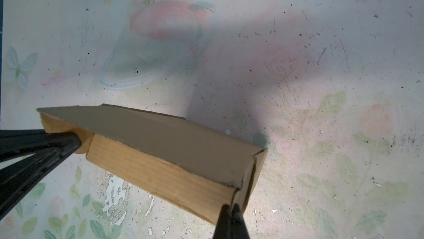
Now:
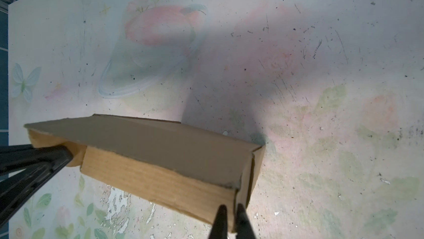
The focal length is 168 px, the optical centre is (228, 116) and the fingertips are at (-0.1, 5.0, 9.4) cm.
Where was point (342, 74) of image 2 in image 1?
[344, 81]
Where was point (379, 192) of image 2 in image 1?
[371, 194]
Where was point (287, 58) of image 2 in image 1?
[292, 63]
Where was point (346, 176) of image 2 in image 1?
[342, 178]
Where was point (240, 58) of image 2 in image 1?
[246, 58]
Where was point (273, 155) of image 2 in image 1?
[274, 155]
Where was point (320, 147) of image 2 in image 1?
[319, 149]
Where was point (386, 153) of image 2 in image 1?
[380, 158]
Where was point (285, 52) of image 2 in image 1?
[290, 56]
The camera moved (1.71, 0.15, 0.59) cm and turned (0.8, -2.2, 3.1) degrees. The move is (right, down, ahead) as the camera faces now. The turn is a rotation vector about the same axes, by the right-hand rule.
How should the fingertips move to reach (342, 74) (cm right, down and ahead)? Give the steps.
Match in image 1: (344, 81)
Lens distortion: small
Without the rotation = (344, 81) rotated by (-0.8, 2.2, -3.1) degrees = (351, 76)
Parallax in x = 351 - 342 = 9 px, too small to triangulate
Depth by eye ~ 24.6 cm
Right of the camera ~ 16.7 cm
Down from the camera ~ -5.8 cm
Offset = (right, down, depth) - fingertips = (16.7, -5.8, 24.6) - (-0.1, 5.0, 9.4) = (16.8, -10.8, 15.2) cm
Between the fingers? no
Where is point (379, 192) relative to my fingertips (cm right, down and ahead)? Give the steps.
Match in image 1: (371, 194)
Lens distortion: small
Without the rotation = (371, 194) rotated by (-0.8, 2.2, -3.1) degrees = (388, 191)
Parallax in x = 388 - 379 = 9 px, too small to triangulate
Depth by eye ~ 22.6 cm
Right of the camera ~ 20.3 cm
Down from the camera ~ 9.5 cm
Offset = (right, down, depth) - fingertips = (20.3, 9.5, 22.6) - (-0.1, 5.0, 9.4) = (20.4, 4.5, 13.2) cm
Between the fingers? no
